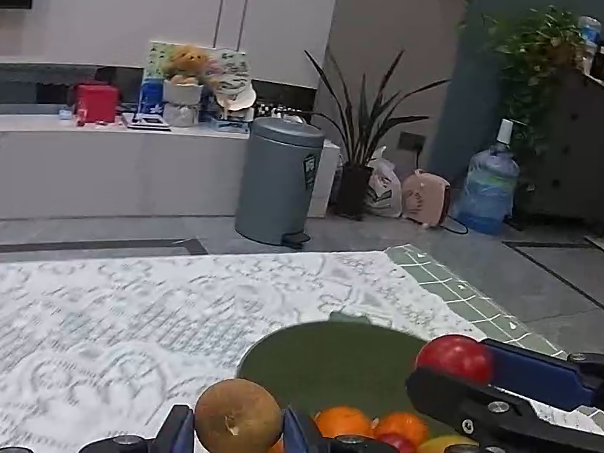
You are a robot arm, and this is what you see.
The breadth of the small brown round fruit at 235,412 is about 0.025 meters.
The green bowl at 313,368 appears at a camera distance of 0.385 meters.
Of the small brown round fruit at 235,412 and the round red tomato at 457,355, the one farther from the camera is the round red tomato.
